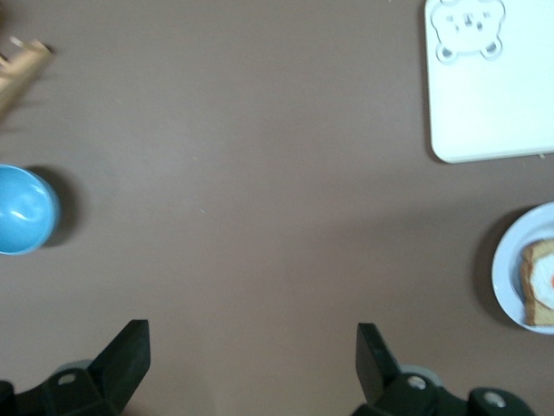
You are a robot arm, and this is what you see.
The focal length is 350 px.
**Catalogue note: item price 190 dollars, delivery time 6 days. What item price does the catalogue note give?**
190 dollars

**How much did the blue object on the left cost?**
The photo doesn't show its price, so I can't tell.

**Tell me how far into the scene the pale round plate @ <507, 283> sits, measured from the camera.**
Roughly 0.569 m.

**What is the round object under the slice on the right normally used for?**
Holding or serving food

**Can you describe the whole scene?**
A few items sit around the edges of a plain brownish-grey surface, leaving the middle empty. There is a blue bowl-like object and part of a wooden item on the left, and a white board with a bear drawing and a plate of toast on the right. Two black gripper fingers reach in from the bottom.

